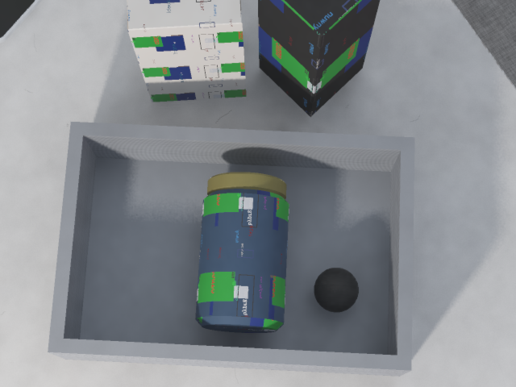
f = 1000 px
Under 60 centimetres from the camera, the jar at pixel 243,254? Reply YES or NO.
NO

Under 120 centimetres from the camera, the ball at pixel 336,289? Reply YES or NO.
YES

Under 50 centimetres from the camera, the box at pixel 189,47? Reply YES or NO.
NO

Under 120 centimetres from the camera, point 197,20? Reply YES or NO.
YES

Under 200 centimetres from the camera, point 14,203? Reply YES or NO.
YES

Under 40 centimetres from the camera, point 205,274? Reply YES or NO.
NO

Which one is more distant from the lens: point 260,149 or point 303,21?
Point 260,149

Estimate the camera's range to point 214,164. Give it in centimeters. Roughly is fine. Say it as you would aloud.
Ninety-four centimetres

